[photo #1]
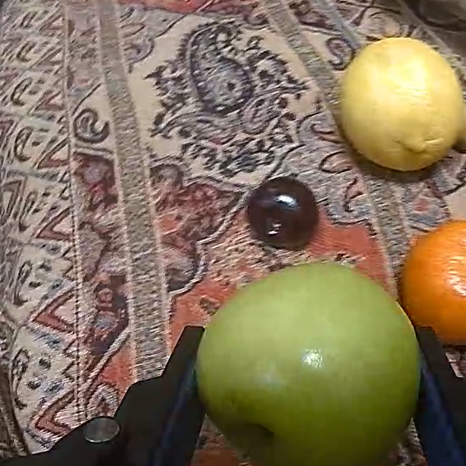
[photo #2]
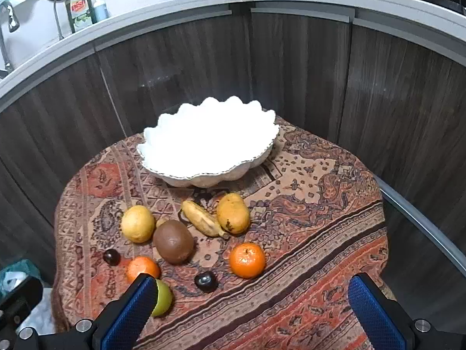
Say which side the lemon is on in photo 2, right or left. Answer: left
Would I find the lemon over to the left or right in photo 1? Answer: right
